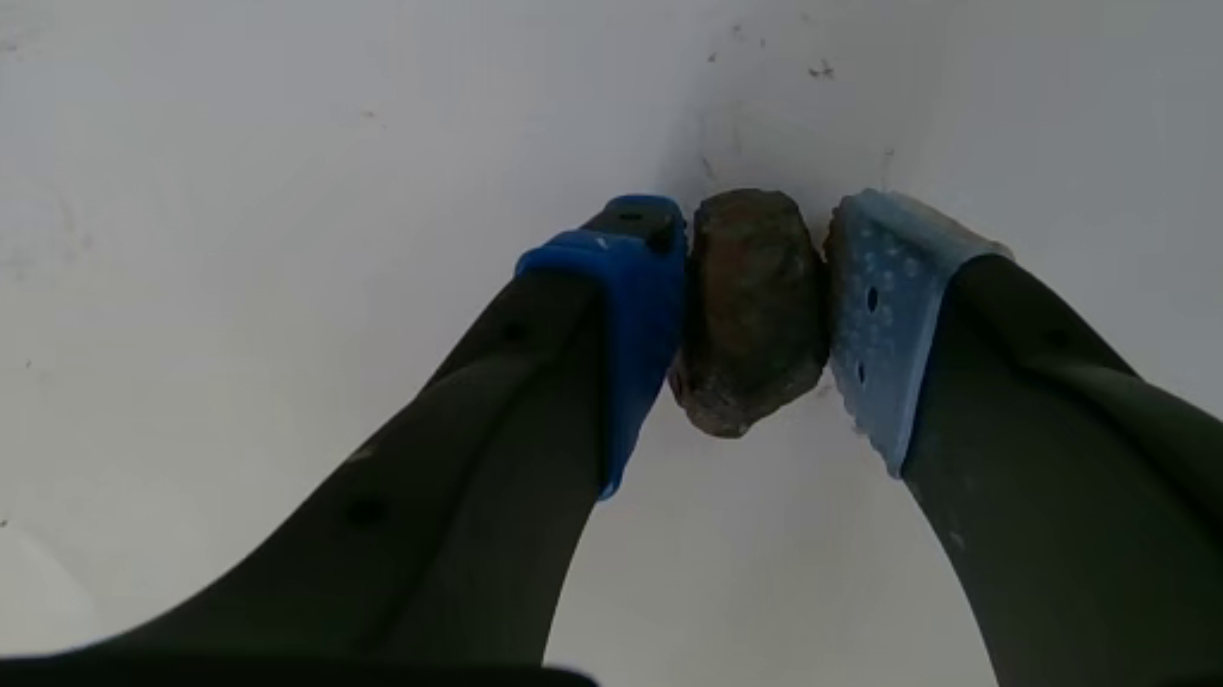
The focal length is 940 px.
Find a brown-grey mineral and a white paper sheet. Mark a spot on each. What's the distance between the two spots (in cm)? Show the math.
Brown-grey mineral: at (749, 330), depth ≈ 11.9 cm
White paper sheet: at (377, 1), depth ≈ 11.1 cm
Offset in the image plane ≈ 6.0 cm
Depth offset = 11.9 - 11.1 = 0.8 cm
Straight-line distance = √(offset in the image plane² + depth offset²) = √(6.0² + 0.8²) = 6.1 cm
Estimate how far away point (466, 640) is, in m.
0.079
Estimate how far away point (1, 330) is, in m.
0.121
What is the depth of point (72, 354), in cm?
12.3
